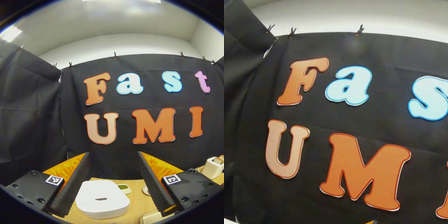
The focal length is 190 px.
Prompt: Nearer to camera: the point at column 328, row 48, or the point at column 401, row 137?
Response: The point at column 401, row 137, it seems.

Prompt: The point at column 308, row 197: less than 110cm from camera? Return a boolean.
Response: True

Prompt: Distance of the point at column 346, row 36 from the lens?
Response: 102.6cm, roughly.

Prompt: What distance is the point at column 384, row 185 from the camera at?
Response: Roughly 67.1cm.

